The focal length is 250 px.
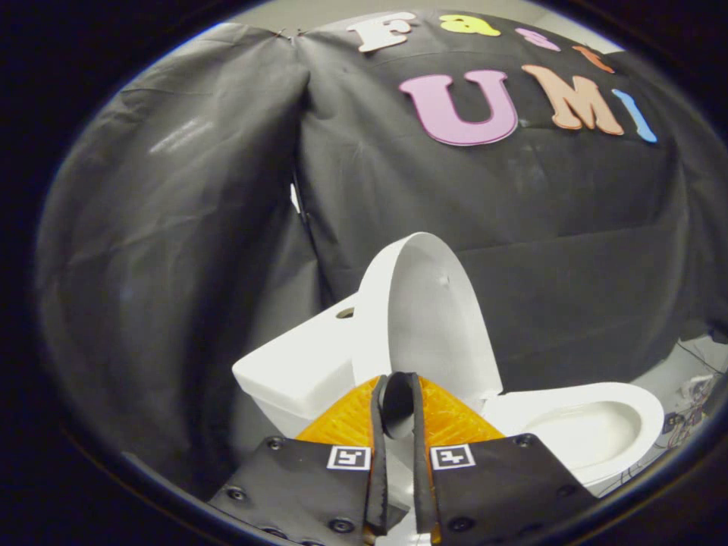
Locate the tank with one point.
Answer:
(296, 363)

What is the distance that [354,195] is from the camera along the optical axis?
0.63 metres

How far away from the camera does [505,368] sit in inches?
23.89

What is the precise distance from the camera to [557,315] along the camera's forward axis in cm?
53.9

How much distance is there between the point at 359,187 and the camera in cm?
62.3

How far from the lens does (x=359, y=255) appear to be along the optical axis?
654 millimetres

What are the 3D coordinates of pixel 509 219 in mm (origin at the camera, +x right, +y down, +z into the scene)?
(363, -163, 543)

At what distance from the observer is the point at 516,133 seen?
47.2 centimetres

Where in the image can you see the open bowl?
[588, 428]

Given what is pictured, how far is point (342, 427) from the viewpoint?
8.3 centimetres

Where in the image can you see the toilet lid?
[428, 311]

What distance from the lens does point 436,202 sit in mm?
587

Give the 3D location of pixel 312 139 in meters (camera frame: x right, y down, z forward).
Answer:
(-0.165, -0.442, 0.614)

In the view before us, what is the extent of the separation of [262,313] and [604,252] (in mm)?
918

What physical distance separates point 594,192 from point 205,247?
936 millimetres

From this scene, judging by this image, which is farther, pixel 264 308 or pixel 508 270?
pixel 508 270

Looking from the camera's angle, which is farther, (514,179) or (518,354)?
(518,354)

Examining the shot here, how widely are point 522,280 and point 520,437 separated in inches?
24.50

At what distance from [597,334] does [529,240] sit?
44.8cm

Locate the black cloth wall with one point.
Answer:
[179,227]
